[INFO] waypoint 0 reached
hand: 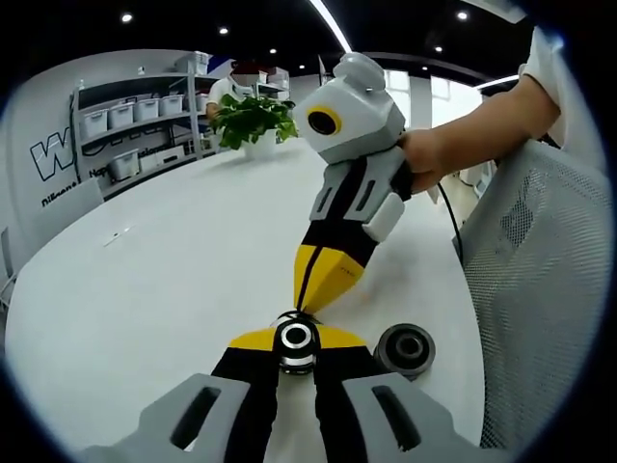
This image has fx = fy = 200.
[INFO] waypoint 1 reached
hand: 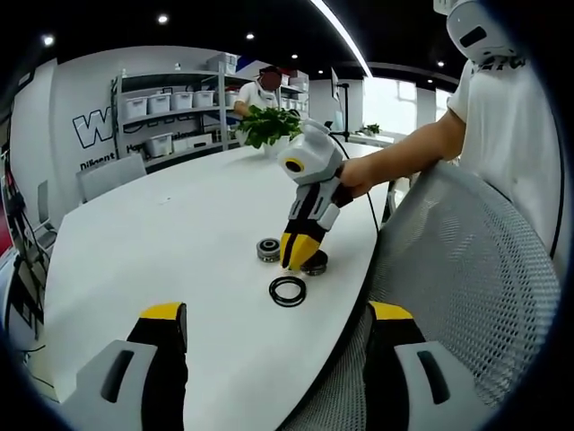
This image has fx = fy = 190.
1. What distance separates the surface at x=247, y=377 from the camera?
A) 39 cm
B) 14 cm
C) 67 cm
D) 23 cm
B)
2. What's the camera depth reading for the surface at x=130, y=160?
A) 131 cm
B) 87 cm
B)
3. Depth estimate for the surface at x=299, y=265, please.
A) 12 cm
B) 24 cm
B)
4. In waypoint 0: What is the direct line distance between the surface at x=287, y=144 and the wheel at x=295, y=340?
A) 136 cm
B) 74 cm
A)
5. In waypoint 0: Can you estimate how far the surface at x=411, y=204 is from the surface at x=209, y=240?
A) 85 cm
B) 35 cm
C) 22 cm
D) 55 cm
B)
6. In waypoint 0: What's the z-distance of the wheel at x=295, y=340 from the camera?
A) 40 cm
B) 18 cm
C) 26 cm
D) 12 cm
D)
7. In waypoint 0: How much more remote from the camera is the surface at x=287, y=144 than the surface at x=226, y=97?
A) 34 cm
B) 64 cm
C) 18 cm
B)
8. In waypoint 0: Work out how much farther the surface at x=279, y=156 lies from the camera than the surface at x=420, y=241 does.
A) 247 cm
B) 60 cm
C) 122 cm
B)
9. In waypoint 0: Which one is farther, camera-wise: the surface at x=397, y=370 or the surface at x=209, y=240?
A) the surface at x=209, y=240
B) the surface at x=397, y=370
A)
